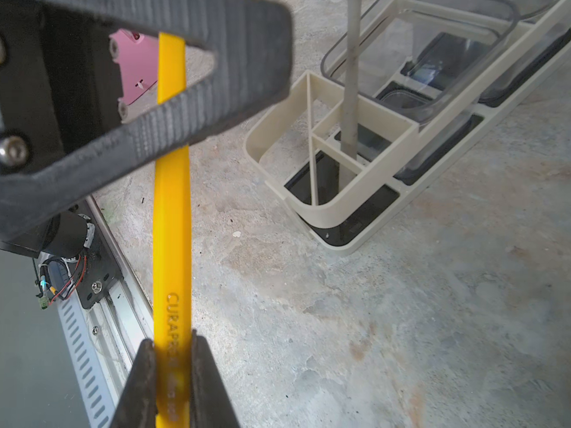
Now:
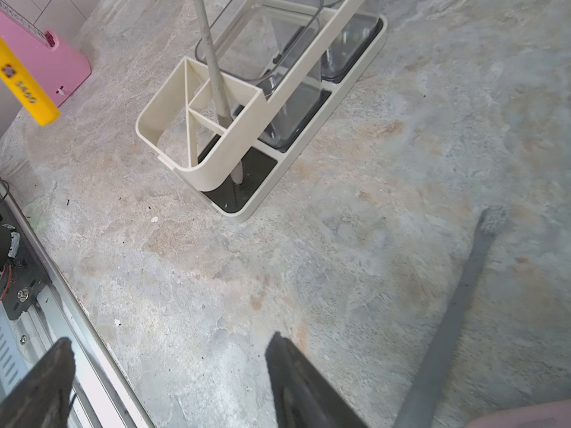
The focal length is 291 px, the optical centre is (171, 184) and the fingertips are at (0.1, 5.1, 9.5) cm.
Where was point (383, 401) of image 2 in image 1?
out of view
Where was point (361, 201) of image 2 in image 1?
[514, 258]
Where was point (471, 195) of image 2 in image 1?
out of view
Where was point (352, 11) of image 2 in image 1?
[550, 25]
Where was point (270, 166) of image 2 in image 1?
[388, 199]
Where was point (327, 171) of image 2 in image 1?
[466, 214]
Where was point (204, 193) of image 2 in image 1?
[313, 226]
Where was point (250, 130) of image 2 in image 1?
[391, 167]
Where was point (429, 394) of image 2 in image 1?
out of view
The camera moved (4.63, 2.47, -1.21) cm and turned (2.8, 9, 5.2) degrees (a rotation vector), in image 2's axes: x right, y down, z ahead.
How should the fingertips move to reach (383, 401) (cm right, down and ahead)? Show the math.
Same point in image 1: out of view, so can't triangulate
Estimated depth ~ 19.7 cm
Right of the camera ~ 14.4 cm
Down from the camera ~ 13.7 cm
From the fingertips = (right, down, depth) - fingertips = (14.4, 13.7, 19.7) - (0.1, 5.1, 9.5) = (14.3, 8.6, 10.2) cm
If I closed now, would that point be between the fingertips? no
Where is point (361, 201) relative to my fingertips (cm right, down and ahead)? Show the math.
Same point in image 1: (514, 258)
Lens distortion: small
Without the rotation = (514, 258) rotated by (-2.8, -9, -5.2) degrees = (429, 236)
Disparity in x = 429 - 361 = 68 px
Pixels from centre = 429 - 171 = 258 px
Depth = (focal length * move right - pixels from centre * move ahead) / disparity = (291 * 4.63 - 258 * (-1.21)) / 68 = (1347.33 - (-312.18)) / 68 = 1659.51 / 68 = 24.4 cm
Right of the camera = (x - centre x) * depth / focal length = (361 - 171) * 24.4 / 291 = 15.9 cm
Down from the camera = (y - centre y) * depth / focal length = (201 - 184) * 24.4 / 291 = 1.4 cm
From the fingertips = (right, down, depth) - fingertips = (15.9, 1.4, 24.4) - (0.1, 5.1, 9.5) = (15.8, -3.7, 14.9) cm
If I closed now, would that point be between the fingertips? no
